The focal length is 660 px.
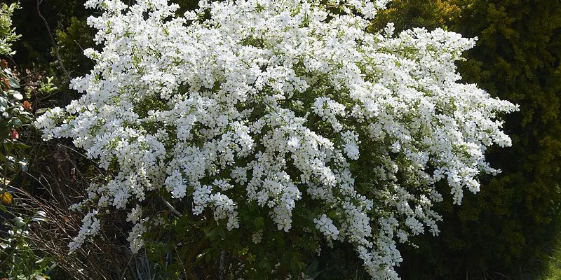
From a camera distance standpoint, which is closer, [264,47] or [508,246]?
[264,47]

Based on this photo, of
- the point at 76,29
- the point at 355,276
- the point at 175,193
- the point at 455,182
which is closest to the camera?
the point at 175,193

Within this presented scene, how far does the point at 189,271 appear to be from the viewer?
3.38 m

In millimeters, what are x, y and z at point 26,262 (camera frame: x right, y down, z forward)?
(-1270, 613, 3293)

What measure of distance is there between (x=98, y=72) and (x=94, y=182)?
0.75 m

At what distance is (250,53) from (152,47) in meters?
0.57

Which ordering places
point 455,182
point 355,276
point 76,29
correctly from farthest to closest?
point 76,29 > point 355,276 > point 455,182

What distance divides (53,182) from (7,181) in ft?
2.92

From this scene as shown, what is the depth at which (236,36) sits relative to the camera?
350 cm

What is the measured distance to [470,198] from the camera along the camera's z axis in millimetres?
4492

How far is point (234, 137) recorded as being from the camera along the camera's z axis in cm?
292

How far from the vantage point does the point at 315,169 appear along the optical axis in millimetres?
2895

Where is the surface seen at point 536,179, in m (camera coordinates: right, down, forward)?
(1.82, 0.28, 4.66)

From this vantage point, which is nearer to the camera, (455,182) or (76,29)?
(455,182)

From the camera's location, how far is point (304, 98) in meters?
3.24

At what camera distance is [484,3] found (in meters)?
4.50

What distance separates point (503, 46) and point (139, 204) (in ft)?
8.84

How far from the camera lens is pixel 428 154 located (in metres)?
3.55

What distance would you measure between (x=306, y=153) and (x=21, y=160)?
1417 millimetres

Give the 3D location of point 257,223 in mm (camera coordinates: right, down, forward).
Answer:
(-99, 365, 2861)

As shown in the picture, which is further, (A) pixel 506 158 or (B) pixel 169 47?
(A) pixel 506 158

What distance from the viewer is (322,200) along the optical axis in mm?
3277

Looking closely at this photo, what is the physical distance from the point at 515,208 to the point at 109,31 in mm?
3031
